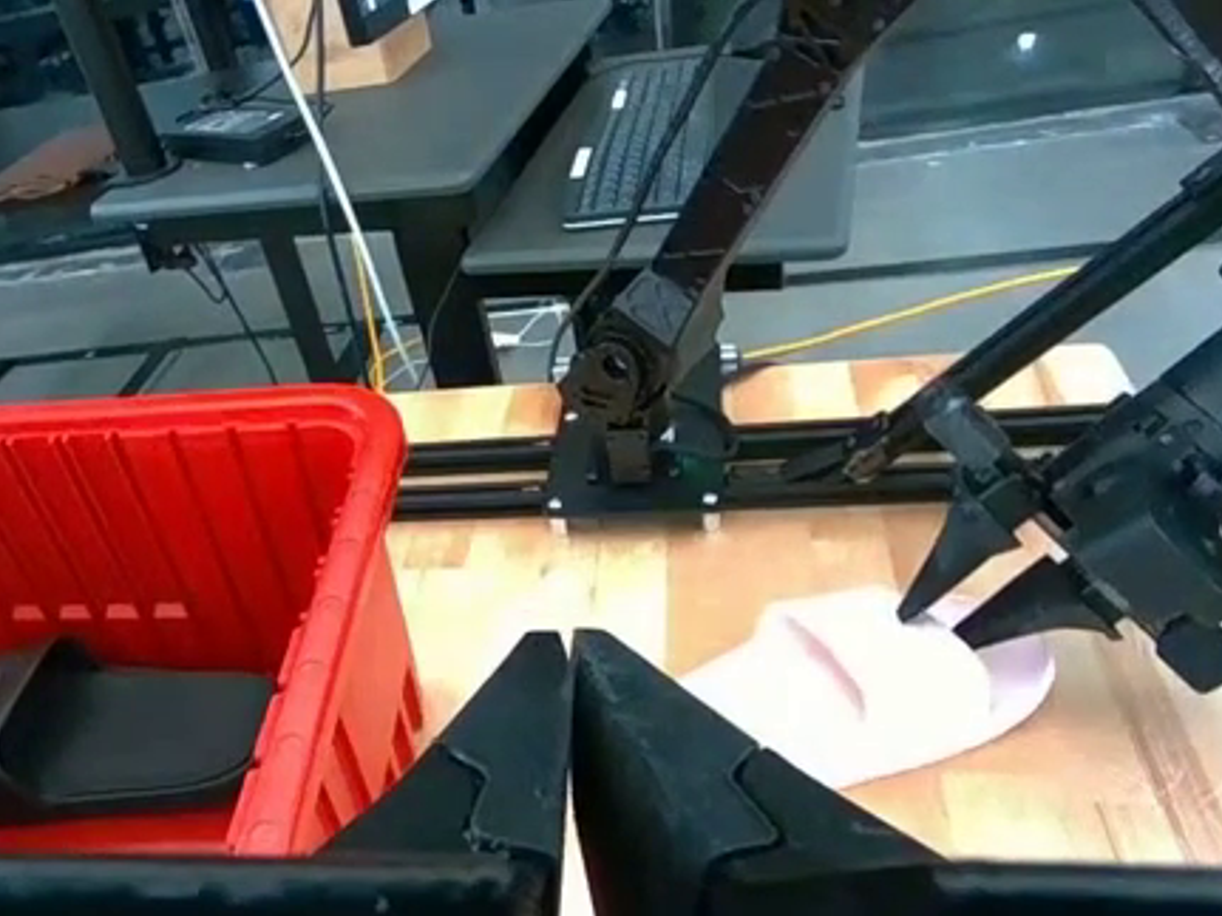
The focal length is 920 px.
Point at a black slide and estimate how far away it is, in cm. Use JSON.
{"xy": [58, 735], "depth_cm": 53.3}
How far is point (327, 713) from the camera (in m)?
0.316
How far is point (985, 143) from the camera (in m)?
3.360
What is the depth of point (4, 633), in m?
0.592
